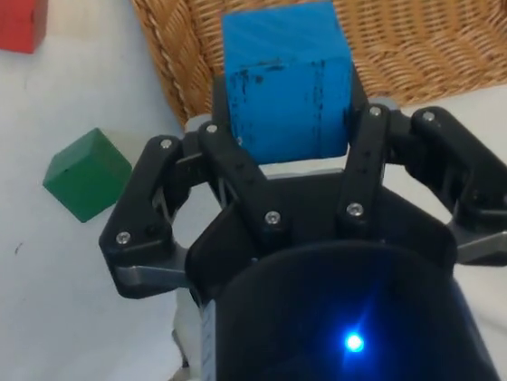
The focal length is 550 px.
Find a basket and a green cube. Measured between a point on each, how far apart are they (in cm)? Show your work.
Basket: at (423, 17), depth: about 43.7 cm
Green cube: at (87, 174), depth: about 44.3 cm
Gap in the image plane: about 29.4 cm
Depth gap = 44.3 - 43.7 = 0.6 cm
Distance = sqrt(gap in the image plane^2 + depth gap^2) = sqrt(29.4^2 + 0.6^2) = 29.4 cm
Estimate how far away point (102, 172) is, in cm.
44.3
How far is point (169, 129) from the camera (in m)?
0.48
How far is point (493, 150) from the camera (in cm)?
51.3
